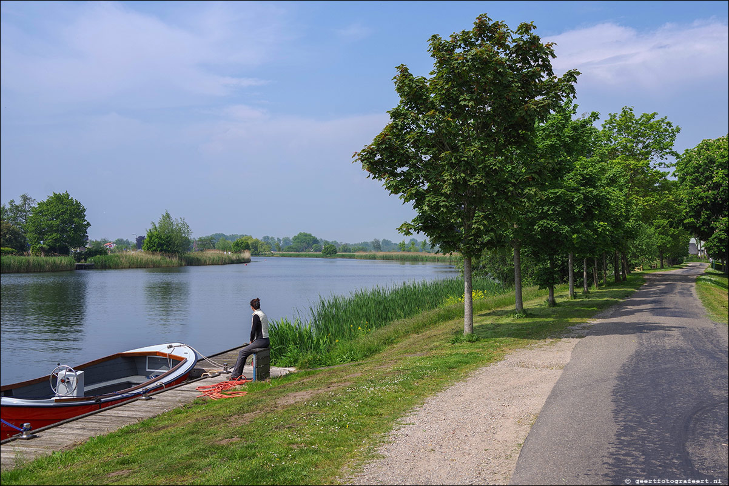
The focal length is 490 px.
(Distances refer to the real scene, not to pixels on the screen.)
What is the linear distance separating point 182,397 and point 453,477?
797 centimetres

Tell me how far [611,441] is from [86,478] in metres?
5.96

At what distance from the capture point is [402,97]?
48.9 ft

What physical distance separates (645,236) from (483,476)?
149ft

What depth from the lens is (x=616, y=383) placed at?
22.7 feet

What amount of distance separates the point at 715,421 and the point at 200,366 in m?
15.0

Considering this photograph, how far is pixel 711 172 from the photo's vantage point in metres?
3.73

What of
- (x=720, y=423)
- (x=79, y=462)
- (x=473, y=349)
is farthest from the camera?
(x=473, y=349)

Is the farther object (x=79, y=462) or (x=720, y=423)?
(x=79, y=462)

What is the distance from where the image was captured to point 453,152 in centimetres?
1472

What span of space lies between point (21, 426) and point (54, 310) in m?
24.1

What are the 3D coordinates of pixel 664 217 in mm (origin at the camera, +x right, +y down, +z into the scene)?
(23508, -2020, 38062)

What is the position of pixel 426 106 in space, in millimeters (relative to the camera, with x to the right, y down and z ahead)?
(1876, -4149, 14797)

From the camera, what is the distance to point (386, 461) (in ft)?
18.9

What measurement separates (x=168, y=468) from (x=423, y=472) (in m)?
3.10

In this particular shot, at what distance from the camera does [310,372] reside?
525 inches

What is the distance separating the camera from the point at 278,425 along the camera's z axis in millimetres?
7484

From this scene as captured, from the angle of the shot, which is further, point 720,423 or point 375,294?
point 375,294

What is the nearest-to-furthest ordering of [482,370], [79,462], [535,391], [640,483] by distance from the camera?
[640,483], [79,462], [535,391], [482,370]

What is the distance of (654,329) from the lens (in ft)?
23.8

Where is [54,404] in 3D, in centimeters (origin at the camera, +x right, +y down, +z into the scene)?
(-647, 337, 1013)

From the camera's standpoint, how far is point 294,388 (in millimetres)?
10664

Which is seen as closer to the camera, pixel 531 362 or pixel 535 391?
pixel 535 391
